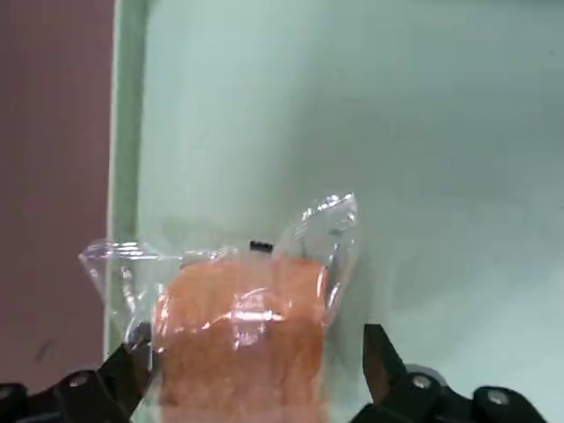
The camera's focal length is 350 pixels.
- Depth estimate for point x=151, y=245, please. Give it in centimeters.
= 17.3
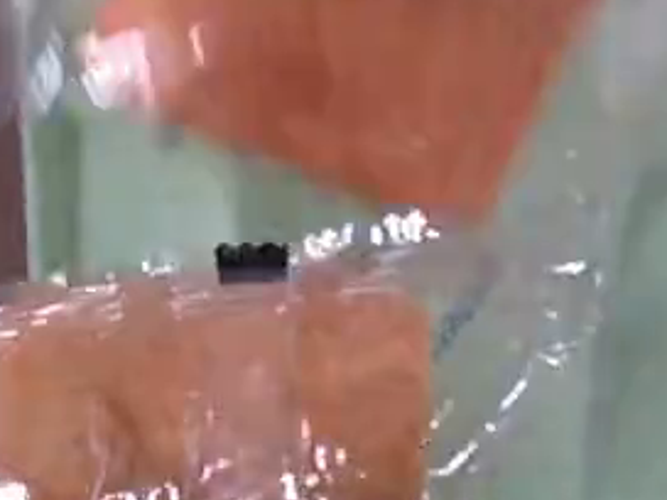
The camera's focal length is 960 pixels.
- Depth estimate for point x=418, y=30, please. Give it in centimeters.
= 14.4
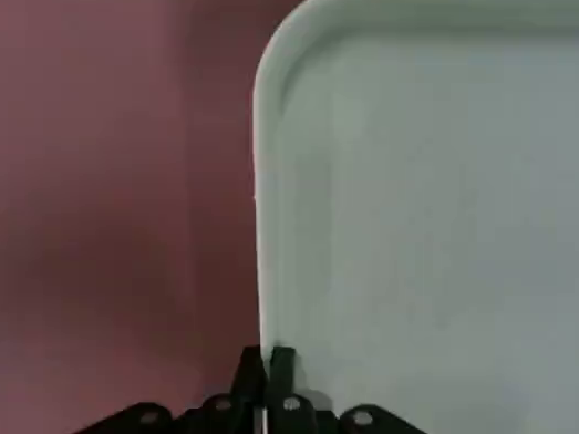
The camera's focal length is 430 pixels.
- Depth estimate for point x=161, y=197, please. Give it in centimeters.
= 15.3
